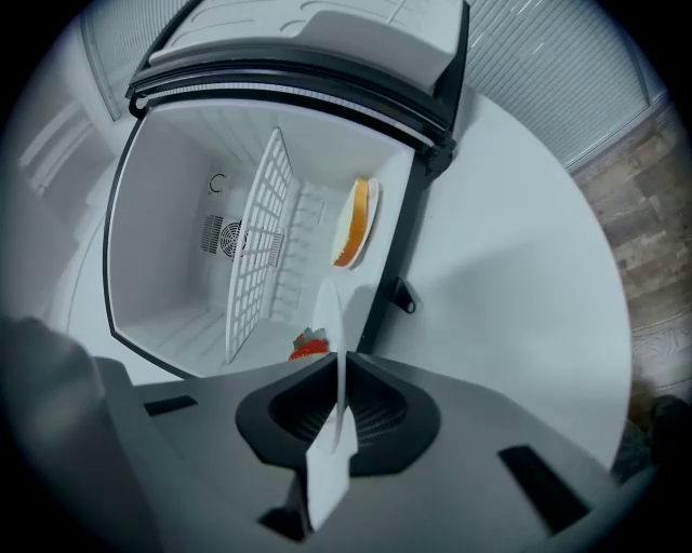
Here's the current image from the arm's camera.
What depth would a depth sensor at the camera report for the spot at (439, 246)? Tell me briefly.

The depth is 6.7 inches.

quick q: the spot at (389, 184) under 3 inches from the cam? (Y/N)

N

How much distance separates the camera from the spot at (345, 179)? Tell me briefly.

Looks like 11.4 inches.

